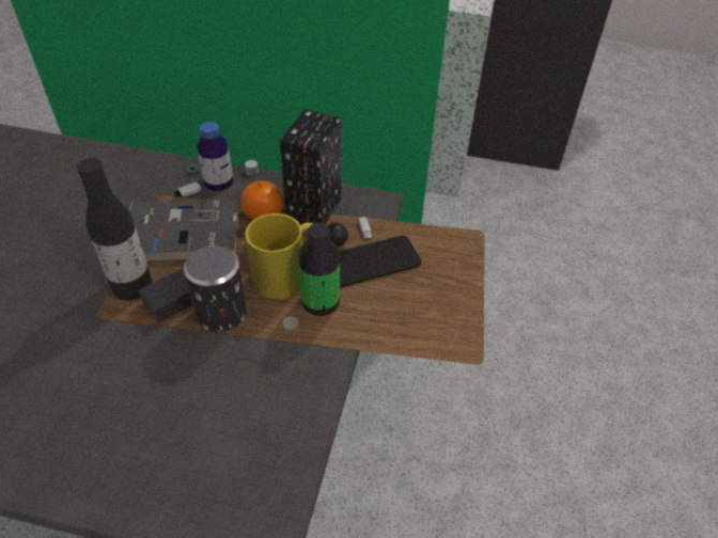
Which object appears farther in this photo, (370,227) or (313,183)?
(370,227)

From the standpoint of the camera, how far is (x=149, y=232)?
1042mm

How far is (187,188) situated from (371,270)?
372mm

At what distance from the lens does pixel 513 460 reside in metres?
1.651

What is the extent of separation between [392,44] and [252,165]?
40.7 cm

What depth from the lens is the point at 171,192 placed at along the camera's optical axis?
114.4cm

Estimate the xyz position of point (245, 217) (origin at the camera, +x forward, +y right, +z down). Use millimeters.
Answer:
(1103, -195, -89)

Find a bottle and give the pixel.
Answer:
(320, 272)

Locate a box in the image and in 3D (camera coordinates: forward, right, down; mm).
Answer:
(312, 167), at (990, -72, -157)

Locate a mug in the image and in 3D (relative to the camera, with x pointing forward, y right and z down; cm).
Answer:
(278, 265), at (92.7, -11.6, -0.6)

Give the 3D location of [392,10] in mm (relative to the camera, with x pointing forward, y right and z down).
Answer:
(1267, 66, -512)

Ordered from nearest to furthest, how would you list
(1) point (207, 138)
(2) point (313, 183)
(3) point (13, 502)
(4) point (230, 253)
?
(3) point (13, 502), (4) point (230, 253), (2) point (313, 183), (1) point (207, 138)

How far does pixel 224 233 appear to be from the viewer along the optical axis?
3.426ft

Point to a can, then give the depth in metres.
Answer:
[216,288], 0.863 metres

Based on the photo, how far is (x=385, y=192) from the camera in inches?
45.57

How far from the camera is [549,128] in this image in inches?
92.62

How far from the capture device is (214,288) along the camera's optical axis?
0.862 m

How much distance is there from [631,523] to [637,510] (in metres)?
0.039

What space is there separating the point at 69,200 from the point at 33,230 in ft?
0.275

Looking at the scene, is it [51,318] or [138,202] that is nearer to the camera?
[51,318]

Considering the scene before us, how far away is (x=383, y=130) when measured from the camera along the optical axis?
4.844ft
